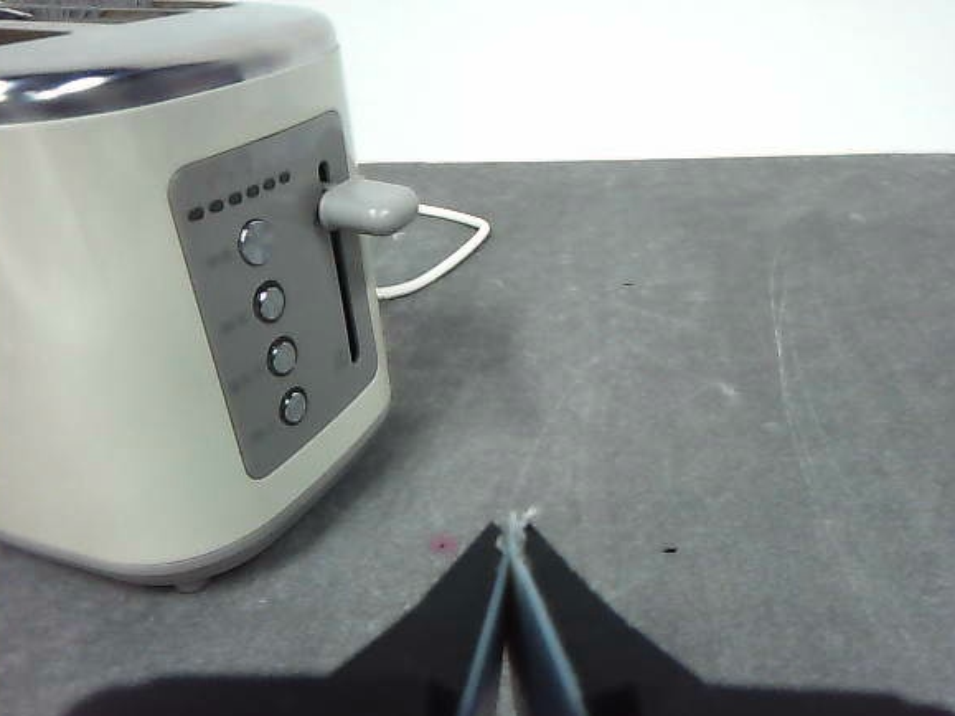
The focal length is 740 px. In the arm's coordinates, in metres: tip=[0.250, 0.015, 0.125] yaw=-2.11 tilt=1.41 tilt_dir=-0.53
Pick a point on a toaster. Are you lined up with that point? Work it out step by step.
Toaster: pixel (155, 297)
Where the gripper would land if lowered vertically: below the image
Error right in the image ≈ -0.103 m
Error up in the image ≈ 0.093 m
Image right, in the arm's axes = (cos(yaw), sin(yaw)) = (cos(-2.11), sin(-2.11)) = (-0.513, -0.858)
Image up, in the arm's axes = (-sin(yaw), cos(yaw)) = (0.858, -0.513)
Move = error right × image right + error up × image up = -0.103 × (-0.513, -0.858) + 0.093 × (0.858, -0.513) = (0.133, 0.041) m
Target = tip + move = (0.250, 0.015) + (0.133, 0.041) = (0.383, 0.056) m
Length of the move = √(0.133² + 0.041²) = 0.139 m
Lined up (within 0.02 m)? 0.139 ≥ 0.02, so no
